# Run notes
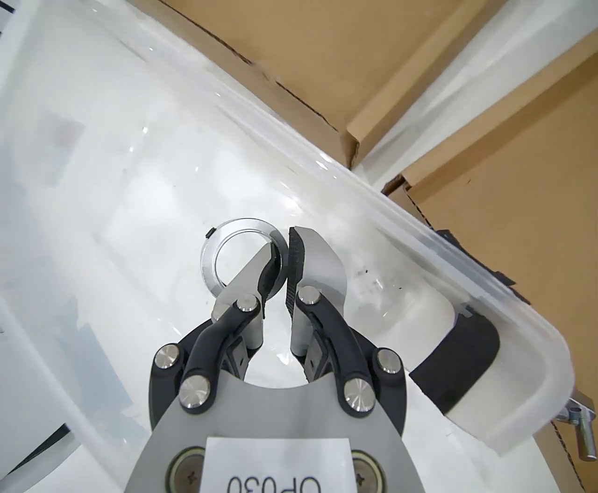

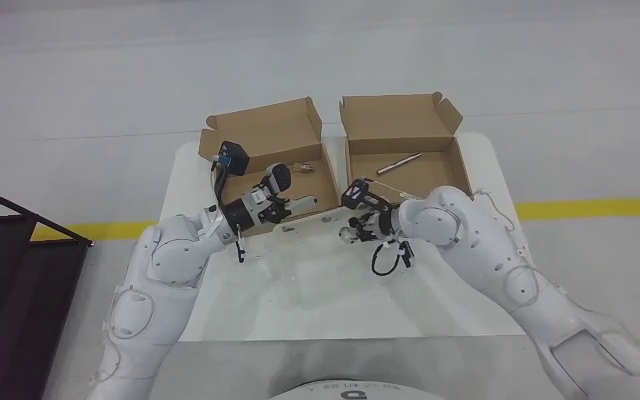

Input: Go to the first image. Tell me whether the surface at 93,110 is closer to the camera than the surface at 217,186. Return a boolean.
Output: false
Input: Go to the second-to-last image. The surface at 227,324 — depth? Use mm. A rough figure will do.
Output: Maybe 79 millimeters.
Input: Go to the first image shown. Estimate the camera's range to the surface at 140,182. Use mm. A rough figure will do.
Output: Close to 212 millimeters.
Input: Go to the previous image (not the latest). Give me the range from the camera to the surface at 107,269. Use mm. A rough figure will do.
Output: About 233 millimeters.
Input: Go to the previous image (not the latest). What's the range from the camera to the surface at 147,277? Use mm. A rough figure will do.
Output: 218 millimeters.
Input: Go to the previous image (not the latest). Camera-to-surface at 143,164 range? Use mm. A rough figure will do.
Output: 209 millimeters from the camera.
